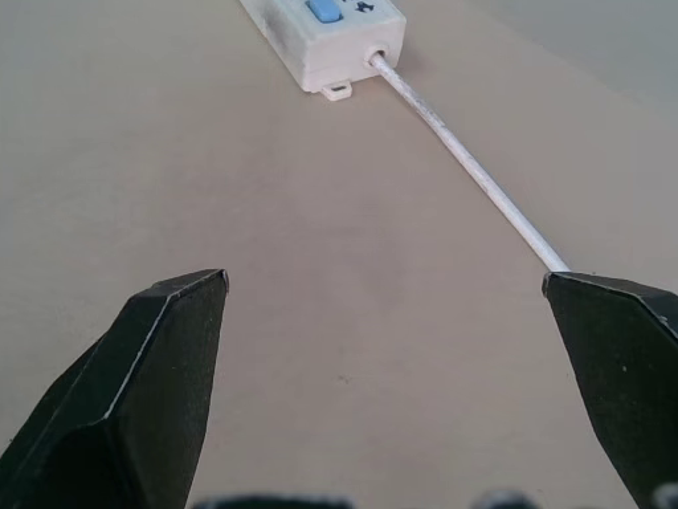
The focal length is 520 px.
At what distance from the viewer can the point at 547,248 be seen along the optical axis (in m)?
0.23

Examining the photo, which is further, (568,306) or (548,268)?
(548,268)

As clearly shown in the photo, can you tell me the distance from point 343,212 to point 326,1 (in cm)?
10.7

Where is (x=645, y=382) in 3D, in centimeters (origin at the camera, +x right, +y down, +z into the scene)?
(4.3, 1.8, 7.2)

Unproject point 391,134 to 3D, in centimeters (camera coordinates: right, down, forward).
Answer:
(2.8, -6.3, 27.3)

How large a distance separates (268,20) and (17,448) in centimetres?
26.6

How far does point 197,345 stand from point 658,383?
2.70 inches

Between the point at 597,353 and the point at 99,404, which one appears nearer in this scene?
the point at 99,404

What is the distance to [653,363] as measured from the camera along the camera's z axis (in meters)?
0.07

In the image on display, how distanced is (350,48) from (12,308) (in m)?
0.19

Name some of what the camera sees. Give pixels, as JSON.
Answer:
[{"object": "cord", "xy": [472, 170]}]

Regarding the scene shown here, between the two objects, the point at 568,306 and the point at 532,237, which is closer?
the point at 568,306

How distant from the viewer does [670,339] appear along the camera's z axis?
0.07m

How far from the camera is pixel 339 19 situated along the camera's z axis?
0.25 metres

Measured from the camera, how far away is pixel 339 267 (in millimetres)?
229

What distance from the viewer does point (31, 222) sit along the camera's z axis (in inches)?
8.97

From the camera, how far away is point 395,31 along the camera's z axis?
26.5 centimetres

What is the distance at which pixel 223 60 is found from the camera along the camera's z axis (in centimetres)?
29.1
